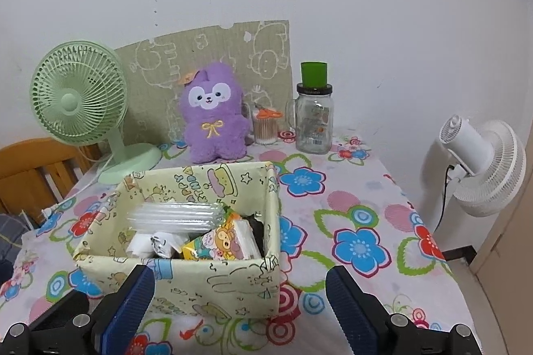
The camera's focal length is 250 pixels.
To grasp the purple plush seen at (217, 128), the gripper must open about 12 centimetres.
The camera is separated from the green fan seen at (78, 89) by 33 centimetres.
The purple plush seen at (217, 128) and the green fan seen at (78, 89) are 28 centimetres apart.
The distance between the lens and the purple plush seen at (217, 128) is 48 centimetres.
